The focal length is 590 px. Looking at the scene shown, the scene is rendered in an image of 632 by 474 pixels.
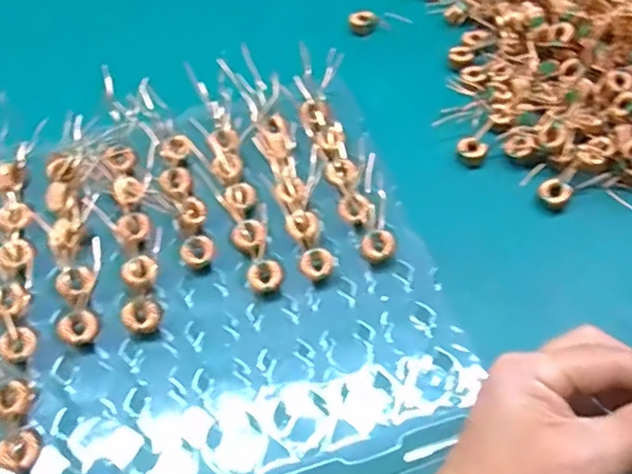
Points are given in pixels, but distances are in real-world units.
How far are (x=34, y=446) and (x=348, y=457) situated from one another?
0.165 metres

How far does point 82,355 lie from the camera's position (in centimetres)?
35.9

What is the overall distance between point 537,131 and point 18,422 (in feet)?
1.230

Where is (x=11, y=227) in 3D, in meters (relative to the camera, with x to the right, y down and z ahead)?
(-0.198, -0.007, 0.397)

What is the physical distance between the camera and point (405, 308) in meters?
0.365

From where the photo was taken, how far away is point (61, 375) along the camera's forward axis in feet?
1.151

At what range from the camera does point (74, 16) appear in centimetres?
120.5

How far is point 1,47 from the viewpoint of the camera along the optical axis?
1.112 metres

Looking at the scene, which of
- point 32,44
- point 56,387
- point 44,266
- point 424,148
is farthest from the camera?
point 32,44

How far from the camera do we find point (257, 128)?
42.7cm

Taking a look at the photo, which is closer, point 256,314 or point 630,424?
point 630,424

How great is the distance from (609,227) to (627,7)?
0.166m

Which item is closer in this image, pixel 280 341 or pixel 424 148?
pixel 280 341

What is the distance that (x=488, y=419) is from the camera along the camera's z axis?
263 mm

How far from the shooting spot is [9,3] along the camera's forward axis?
43.53 inches

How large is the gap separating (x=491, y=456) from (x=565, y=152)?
9.18 inches

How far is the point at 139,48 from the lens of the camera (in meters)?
1.267

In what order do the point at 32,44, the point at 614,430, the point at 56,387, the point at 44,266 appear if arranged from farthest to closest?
1. the point at 32,44
2. the point at 44,266
3. the point at 56,387
4. the point at 614,430

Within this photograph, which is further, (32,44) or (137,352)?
(32,44)

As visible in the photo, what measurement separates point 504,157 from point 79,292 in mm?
301

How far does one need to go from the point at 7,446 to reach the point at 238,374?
0.403 feet

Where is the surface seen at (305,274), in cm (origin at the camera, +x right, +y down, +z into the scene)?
(-0.7, 2.3, 36.8)

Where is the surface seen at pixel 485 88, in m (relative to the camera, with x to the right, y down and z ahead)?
(0.133, -0.117, 0.456)
